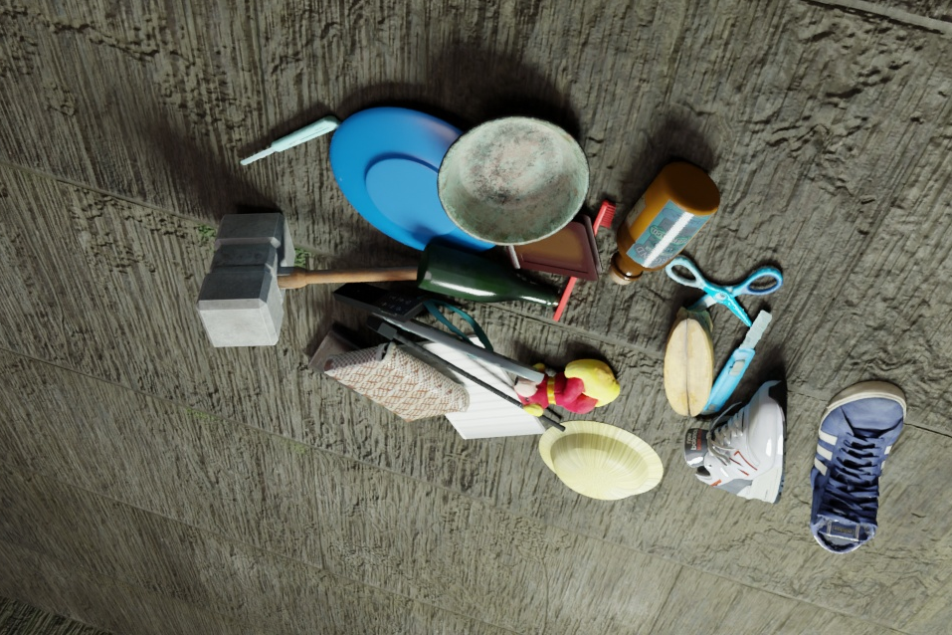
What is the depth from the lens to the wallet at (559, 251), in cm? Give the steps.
Edges: (508, 248), (595, 248)
Actual size parallel to the image plane ≈ 10.0 cm
Apparent size = 595 − 508 = 87 px
Focal length ≈ 910 px
Depth = focal length × actual size ÷ apparent size = 910 × 10.0 ÷ 87 = 104.6 cm
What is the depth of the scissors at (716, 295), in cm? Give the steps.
Edges: (664, 270), (782, 284)
Actual size parallel to the image plane ≈ 13.4 cm
Apparent size = √((782 − 664)² + (284 − 270)²) = 119 px
Depth = focal length × actual size ÷ apparent size = 910 × 13.4 ÷ 119 = 102.5 cm
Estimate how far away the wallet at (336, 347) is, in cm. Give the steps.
Edges: (309, 368), (355, 333)
Actual size parallel to the image plane ≈ 8.5 cm
Apparent size = √((355 − 309)² + (368 − 333)²) = 58 px
Depth = focal length × actual size ÷ apparent size = 910 × 8.5 ÷ 58 = 133.4 cm
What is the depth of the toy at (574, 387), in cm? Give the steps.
Edges: (517, 394), (618, 383)
Actual size parallel to the image plane ≈ 13.5 cm
Apparent size = √((618 − 517)² + (394 − 383)²) = 102 px
Depth = focal length × actual size ÷ apparent size = 910 × 13.5 ÷ 102 = 120.4 cm
